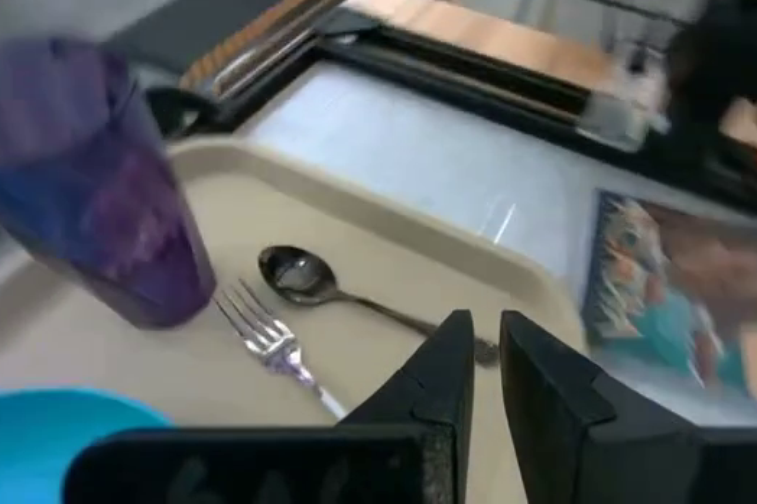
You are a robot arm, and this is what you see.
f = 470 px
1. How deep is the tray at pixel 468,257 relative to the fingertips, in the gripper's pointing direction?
Around 21.7 cm.
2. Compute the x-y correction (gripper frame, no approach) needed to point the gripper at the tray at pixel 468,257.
Right 0.6 cm, down 6.6 cm.
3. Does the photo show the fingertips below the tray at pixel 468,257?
Yes.
